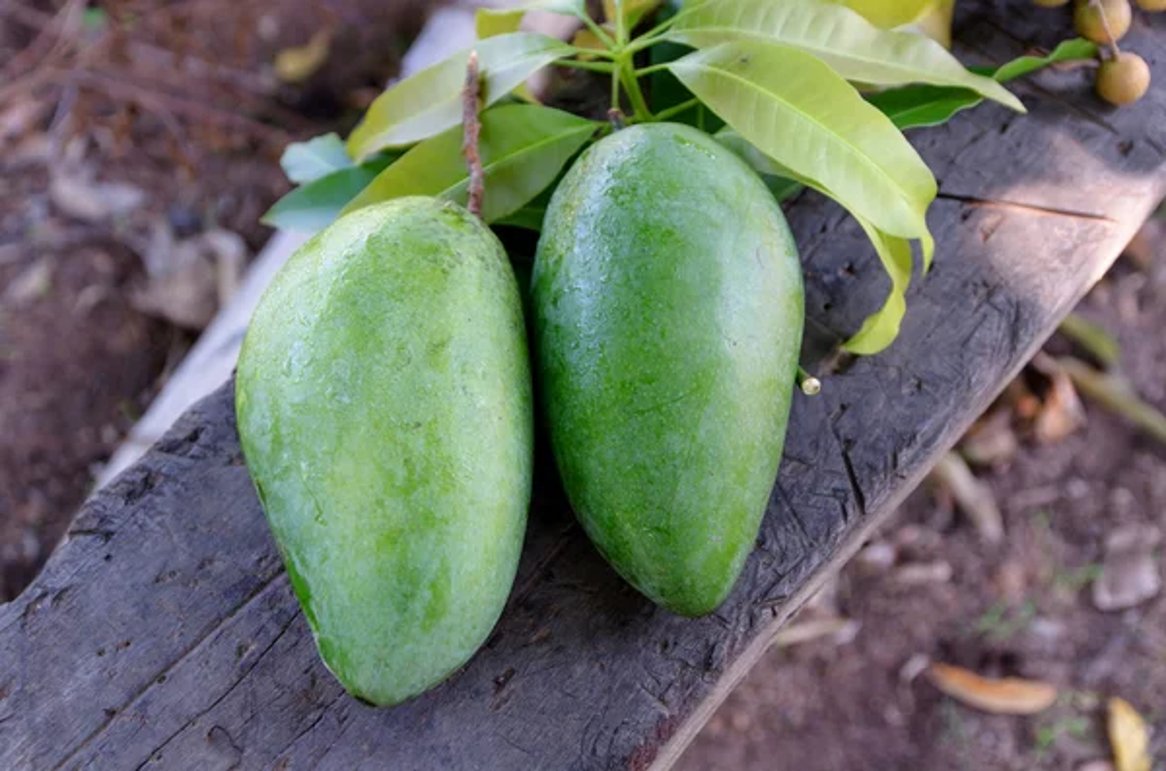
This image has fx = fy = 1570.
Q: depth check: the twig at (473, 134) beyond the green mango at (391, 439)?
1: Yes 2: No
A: 1: Yes
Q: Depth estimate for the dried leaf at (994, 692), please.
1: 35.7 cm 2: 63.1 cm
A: 2: 63.1 cm
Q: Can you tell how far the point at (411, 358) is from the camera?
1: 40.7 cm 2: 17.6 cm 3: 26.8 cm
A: 1: 40.7 cm
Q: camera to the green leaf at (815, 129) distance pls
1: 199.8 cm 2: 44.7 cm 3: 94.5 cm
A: 2: 44.7 cm
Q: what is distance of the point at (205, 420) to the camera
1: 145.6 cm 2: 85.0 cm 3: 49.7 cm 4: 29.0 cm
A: 3: 49.7 cm
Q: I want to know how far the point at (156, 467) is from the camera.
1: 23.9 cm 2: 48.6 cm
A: 2: 48.6 cm
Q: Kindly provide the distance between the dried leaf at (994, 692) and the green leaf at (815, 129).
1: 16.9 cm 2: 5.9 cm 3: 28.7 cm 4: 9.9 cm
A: 3: 28.7 cm
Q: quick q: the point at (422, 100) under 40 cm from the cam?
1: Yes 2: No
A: 2: No
